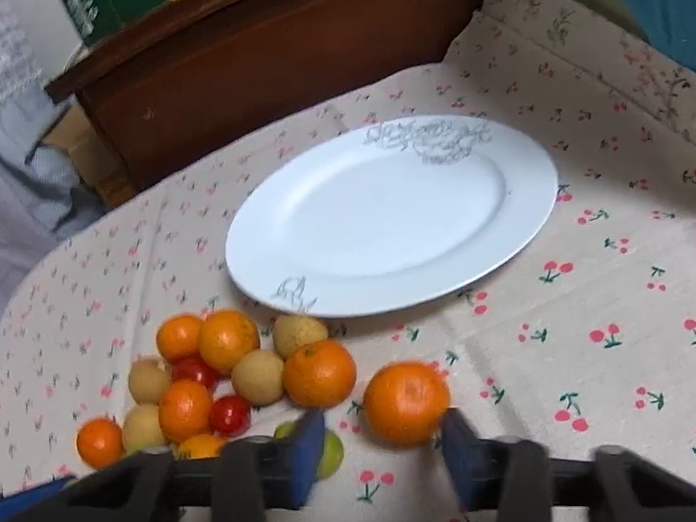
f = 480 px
Judged by distance to the camera, the dark wooden headboard at (x=323, y=16) versus the orange at (x=320, y=374) is farther.
Looking at the image, the dark wooden headboard at (x=323, y=16) is positioned relative to the white plate at (x=391, y=216) in this vertical direction: up.
Looking at the image, the dark wooden headboard at (x=323, y=16) is positioned relative to the orange at (x=320, y=374) in this vertical direction: up.
